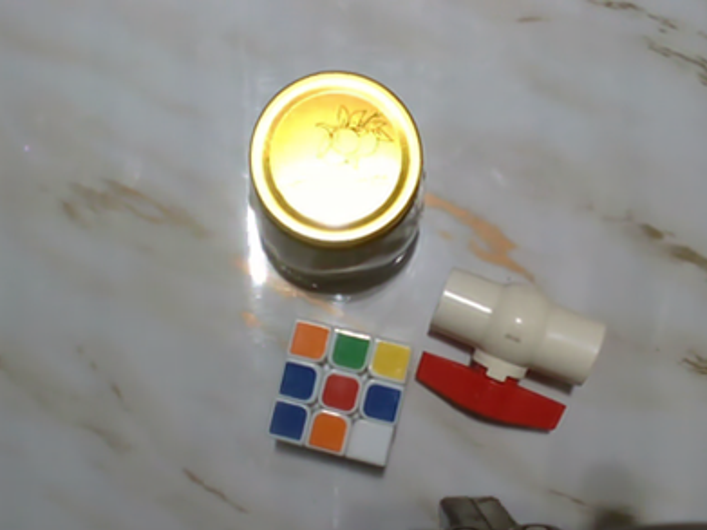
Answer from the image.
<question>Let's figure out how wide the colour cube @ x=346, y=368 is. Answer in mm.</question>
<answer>52</answer>
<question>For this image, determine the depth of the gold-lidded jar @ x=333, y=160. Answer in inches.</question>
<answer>13.1</answer>
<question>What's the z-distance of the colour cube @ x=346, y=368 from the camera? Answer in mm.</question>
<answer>358</answer>
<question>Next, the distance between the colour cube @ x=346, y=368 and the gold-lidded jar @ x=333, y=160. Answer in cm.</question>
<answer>9.0</answer>
